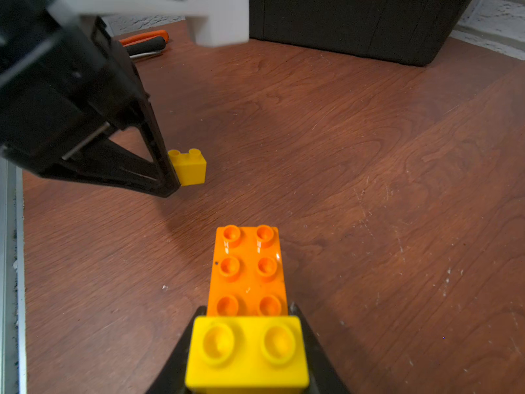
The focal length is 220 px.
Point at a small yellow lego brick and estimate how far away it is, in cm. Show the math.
Pixel: (246, 352)
Endpoints: (189, 355), (305, 355)
Apparent size = 305 − 189 = 116 px
True size ≈ 3.2 cm
Distance from the camera = focal length × true size / apparent size = 220 × 3.2 / 116 = 6.1 cm
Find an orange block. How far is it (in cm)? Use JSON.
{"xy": [246, 292], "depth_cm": 8.3}
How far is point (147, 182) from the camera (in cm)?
16.3
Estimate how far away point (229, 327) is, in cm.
6.4
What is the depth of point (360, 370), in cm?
12.5
